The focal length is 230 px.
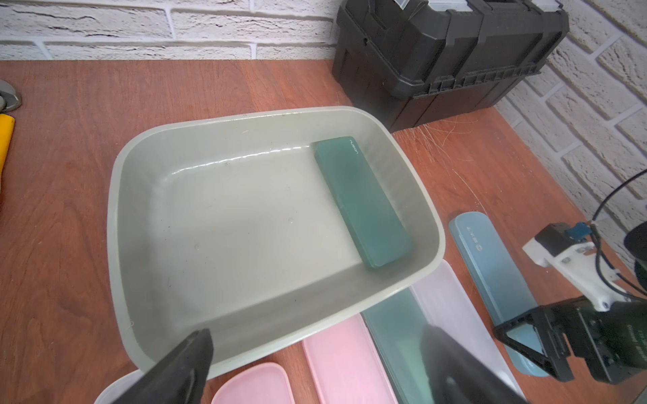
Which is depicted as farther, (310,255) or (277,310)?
(310,255)

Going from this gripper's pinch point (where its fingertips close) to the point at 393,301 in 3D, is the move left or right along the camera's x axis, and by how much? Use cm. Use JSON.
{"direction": "right", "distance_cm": 8.9}

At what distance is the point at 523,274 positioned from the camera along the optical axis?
361mm

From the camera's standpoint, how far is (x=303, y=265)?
0.285m

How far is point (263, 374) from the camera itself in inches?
8.77

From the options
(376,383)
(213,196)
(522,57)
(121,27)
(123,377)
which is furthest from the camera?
(522,57)

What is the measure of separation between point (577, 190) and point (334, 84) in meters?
0.573

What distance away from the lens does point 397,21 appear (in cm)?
30.7

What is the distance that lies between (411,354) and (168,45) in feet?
1.906

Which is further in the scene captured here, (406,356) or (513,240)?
(513,240)

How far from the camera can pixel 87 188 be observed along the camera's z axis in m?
0.279

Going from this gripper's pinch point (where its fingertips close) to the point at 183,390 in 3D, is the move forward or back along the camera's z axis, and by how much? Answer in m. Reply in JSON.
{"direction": "back", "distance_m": 0.021}

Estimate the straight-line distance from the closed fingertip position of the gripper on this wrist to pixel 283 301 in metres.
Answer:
0.178

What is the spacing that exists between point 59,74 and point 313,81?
1.324 ft

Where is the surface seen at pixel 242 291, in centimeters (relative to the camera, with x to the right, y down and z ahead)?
(-8.8, 9.0, 25.8)

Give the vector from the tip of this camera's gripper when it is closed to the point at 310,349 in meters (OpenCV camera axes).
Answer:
(-0.010, 0.097, 0.154)

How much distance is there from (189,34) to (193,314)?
16.95 inches

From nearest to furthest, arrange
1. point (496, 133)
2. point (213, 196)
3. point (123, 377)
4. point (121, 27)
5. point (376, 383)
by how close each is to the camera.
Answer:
point (123, 377) < point (376, 383) < point (213, 196) < point (121, 27) < point (496, 133)

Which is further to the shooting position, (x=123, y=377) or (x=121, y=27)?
(x=121, y=27)

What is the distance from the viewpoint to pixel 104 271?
24.5cm

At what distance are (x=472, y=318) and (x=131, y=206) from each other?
0.437 metres

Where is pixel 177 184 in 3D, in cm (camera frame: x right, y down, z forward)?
(-18.7, -2.7, 29.7)

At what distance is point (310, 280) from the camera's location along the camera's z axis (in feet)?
0.913

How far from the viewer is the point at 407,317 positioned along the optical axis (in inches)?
10.71

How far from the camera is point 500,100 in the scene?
1.933ft

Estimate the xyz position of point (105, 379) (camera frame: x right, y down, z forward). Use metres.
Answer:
(-0.198, 0.150, 0.209)

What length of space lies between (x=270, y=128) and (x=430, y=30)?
0.237 metres
